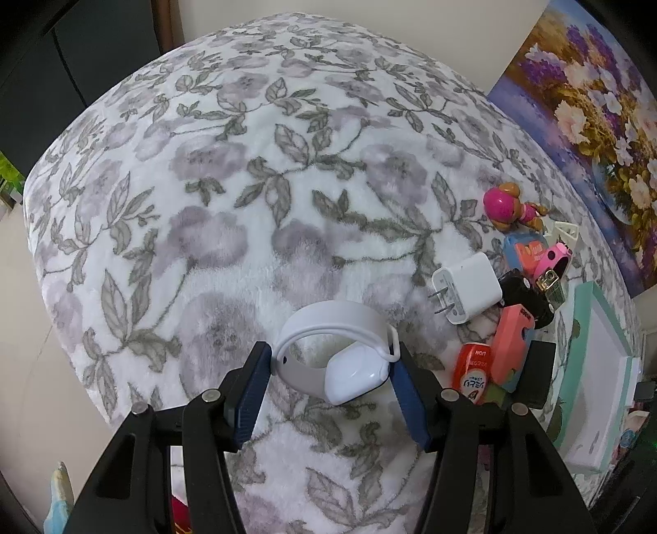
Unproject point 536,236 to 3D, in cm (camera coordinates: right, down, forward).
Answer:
(21.4, -4.7, 19.0)

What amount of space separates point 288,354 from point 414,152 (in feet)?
0.685

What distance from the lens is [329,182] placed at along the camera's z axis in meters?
0.187

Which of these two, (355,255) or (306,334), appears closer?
(306,334)

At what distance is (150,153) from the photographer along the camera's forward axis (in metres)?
0.176

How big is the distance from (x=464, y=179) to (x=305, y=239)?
17.7cm

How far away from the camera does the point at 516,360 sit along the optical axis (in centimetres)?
15.1

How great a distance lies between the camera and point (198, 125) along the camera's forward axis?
190 mm

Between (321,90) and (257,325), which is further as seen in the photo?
(321,90)

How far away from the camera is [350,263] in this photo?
172 millimetres

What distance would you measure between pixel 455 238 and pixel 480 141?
0.176 meters

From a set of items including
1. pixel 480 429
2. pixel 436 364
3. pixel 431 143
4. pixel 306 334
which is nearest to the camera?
pixel 480 429

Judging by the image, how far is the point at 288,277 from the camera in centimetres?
16.3

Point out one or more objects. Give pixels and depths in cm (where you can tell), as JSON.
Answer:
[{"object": "flower painting", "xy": [587, 132]}, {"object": "white smartwatch", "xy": [345, 357], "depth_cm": 12.5}]

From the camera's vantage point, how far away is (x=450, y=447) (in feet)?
0.169

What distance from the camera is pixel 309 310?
11.2 cm

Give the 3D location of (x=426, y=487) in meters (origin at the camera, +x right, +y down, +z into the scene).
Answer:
(0.075, 0.156, 0.133)

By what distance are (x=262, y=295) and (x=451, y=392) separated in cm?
12.3
